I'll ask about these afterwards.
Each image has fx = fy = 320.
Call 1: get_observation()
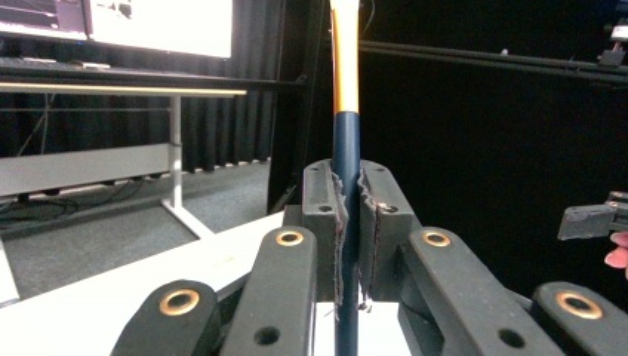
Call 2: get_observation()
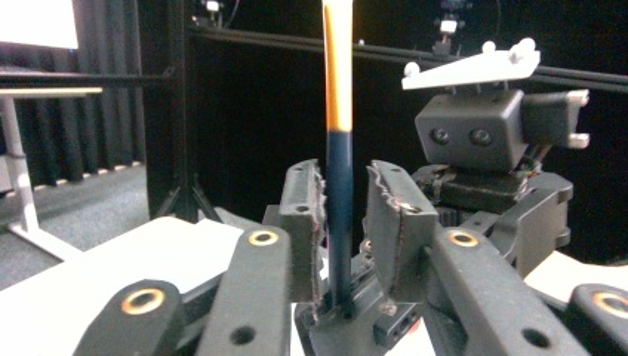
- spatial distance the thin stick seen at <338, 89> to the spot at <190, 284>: 0.423 m.
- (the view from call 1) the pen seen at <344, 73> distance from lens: 0.108 m.
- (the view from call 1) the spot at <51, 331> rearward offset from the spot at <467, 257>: 0.254 m.
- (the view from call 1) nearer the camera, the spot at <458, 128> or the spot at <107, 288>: The spot at <107, 288>.
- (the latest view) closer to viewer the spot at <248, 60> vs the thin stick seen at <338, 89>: The thin stick seen at <338, 89>.
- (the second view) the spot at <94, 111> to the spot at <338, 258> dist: 2.492 m.
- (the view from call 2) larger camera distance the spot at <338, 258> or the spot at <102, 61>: The spot at <102, 61>.
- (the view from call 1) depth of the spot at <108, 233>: 1.541 m.
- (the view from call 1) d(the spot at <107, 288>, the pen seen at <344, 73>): 0.426 m.
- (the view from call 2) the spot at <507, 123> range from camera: 0.132 m.
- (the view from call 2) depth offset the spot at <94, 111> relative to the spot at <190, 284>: 1.649 m.
